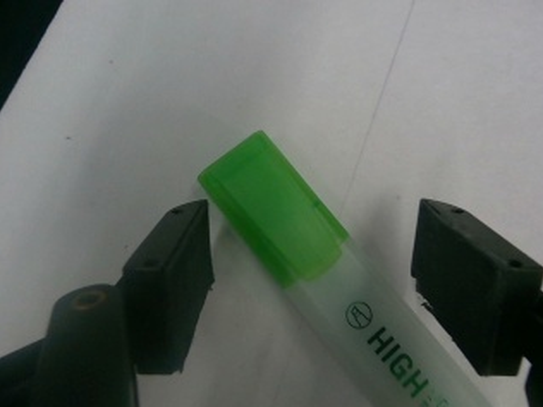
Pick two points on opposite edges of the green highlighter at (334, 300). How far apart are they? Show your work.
Real size ≈ 2.2 cm
Endpoints: (309, 322), (371, 270)
Apparent size = √((371 - 309)² + (322 - 270)²) = 81 px
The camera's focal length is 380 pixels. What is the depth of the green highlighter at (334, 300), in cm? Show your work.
Depth = focal length × real size / apparent size = 380 × 2.2 / 81 = 10.3 cm
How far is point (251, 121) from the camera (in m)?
0.122
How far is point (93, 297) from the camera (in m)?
0.063
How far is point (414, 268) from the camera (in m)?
0.103
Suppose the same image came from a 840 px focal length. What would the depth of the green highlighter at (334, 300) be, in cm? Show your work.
Depth = focal length × real size / apparent size = 840 × 2.2 / 81 = 22.8 cm
